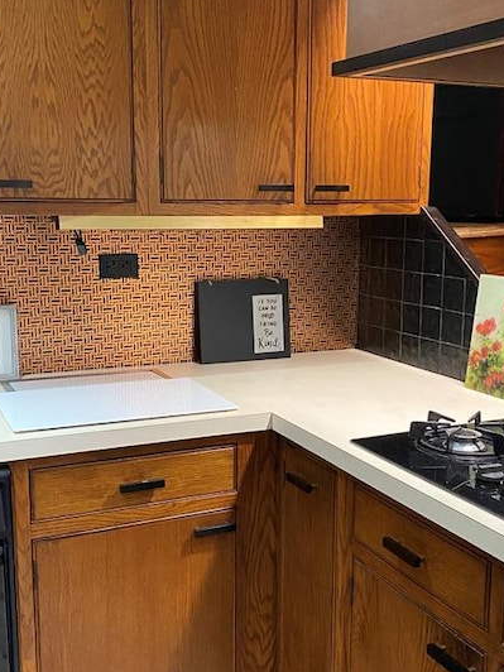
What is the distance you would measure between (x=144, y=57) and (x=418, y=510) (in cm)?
125

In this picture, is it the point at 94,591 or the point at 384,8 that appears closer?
the point at 384,8

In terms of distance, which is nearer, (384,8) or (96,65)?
(384,8)

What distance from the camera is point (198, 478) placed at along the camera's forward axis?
1.93 metres

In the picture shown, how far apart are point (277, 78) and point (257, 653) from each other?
4.79ft

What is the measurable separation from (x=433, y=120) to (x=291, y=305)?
0.69m

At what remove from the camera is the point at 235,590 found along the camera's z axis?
203 cm

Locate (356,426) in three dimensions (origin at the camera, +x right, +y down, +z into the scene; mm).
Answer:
(229, 198, 1825)

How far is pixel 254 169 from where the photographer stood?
218 centimetres

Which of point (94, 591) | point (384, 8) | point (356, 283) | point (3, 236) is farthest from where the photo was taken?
point (356, 283)

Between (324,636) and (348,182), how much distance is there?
1.18m

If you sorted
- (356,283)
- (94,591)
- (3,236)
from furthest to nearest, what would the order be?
(356,283)
(3,236)
(94,591)

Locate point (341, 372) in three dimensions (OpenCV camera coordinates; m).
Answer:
(0.25, 0.10, 2.36)

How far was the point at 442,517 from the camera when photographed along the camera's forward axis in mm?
1390

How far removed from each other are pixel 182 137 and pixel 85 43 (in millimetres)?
310

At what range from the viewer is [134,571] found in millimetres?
1905

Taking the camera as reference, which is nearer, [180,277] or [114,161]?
[114,161]

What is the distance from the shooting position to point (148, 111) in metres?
2.04

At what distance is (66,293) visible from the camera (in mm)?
2322

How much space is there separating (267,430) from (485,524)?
762 mm

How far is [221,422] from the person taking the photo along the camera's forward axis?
6.24 feet

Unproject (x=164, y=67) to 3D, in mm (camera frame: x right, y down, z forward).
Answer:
(-210, -648, 2045)

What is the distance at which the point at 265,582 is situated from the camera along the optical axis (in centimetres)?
207
